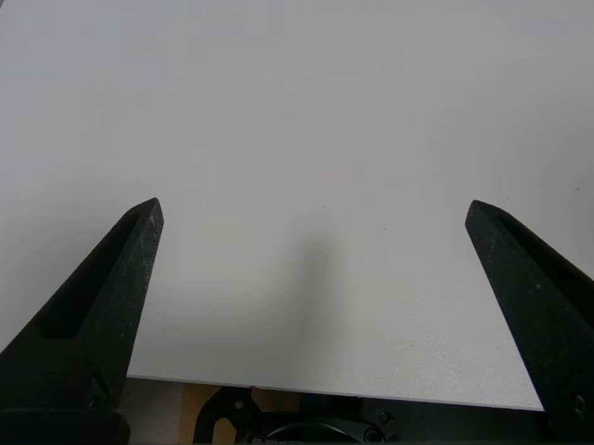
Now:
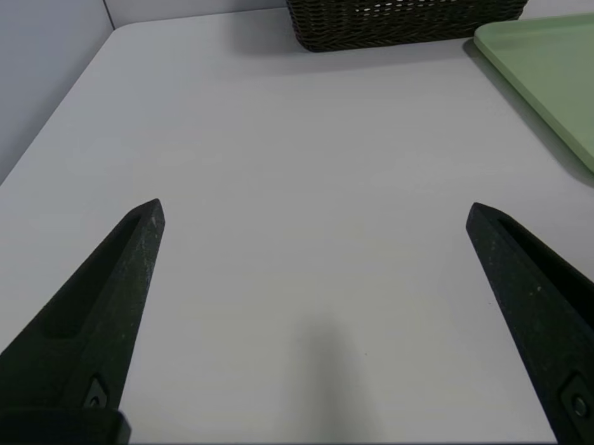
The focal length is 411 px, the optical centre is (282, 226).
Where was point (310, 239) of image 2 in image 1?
[349, 111]
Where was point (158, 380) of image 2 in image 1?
[194, 232]
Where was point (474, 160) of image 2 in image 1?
[540, 43]
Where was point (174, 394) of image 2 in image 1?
[209, 246]
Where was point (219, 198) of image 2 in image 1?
[257, 48]
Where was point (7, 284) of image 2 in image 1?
[37, 116]
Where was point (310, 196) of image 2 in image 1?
[355, 60]
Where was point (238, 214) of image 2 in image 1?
[277, 70]
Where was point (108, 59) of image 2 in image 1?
out of view
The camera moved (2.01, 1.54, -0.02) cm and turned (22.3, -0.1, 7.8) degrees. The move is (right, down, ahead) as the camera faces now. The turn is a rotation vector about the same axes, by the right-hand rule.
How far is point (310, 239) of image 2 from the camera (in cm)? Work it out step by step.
In image 1: (349, 111)
Lens distortion: small
Without the rotation = (349, 111) rotated by (-22.3, 0.1, -7.8) degrees = (343, 266)
Shift in x = 343 - 310 = 33 px
Pixels from centre = 343 - 282 = 61 px
Depth = (focal length * move right - pixels from centre * move ahead) / shift = (411 * 2.01 - 61 * (-0.02)) / 33 = (826.11 - (-1.22)) / 33 = 827.33 / 33 = 25.1 cm
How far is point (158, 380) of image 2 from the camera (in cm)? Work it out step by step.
In image 1: (194, 232)
Lens distortion: small
Without the rotation = (194, 232) rotated by (-22.3, 0.1, -7.8) degrees = (200, 415)
Shift in x = 200 - 158 = 42 px
Pixels from centre = 200 - 282 = -82 px
Depth = (focal length * move right - pixels from centre * move ahead) / shift = (411 * 2.01 - (-82) * (-0.02)) / 42 = (826.11 - 1.64) / 42 = 824.47 / 42 = 19.6 cm
